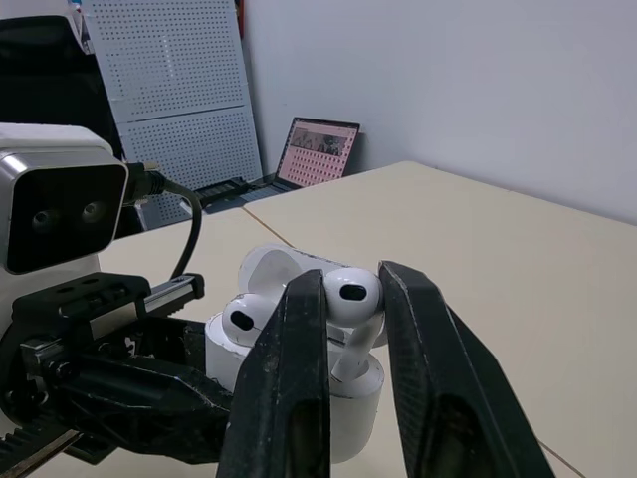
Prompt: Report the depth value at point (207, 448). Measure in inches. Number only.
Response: 4

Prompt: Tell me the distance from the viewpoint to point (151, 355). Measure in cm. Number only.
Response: 16

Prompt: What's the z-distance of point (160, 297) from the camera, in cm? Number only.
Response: 16

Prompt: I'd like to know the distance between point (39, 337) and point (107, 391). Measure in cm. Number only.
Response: 3

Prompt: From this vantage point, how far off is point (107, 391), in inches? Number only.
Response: 4

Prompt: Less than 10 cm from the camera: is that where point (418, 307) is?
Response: Yes.

